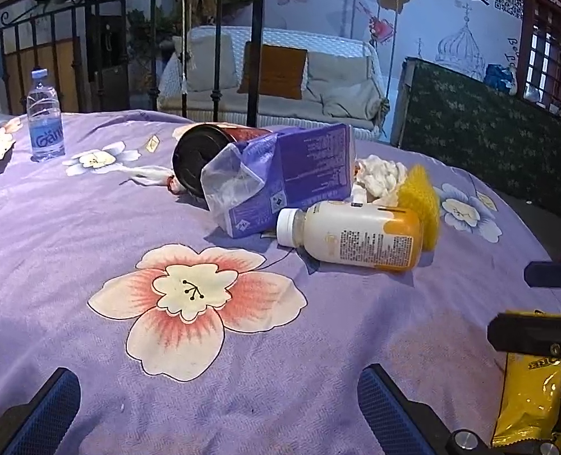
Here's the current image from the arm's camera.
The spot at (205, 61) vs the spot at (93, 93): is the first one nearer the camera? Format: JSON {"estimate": false}
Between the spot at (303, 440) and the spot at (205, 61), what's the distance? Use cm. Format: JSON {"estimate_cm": 202.2}
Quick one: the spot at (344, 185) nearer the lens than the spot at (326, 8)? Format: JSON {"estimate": true}
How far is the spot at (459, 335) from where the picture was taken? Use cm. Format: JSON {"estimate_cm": 26.2}
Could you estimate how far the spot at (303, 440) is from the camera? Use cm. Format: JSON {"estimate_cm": 17.4}
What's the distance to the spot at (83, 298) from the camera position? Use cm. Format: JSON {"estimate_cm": 23.9}
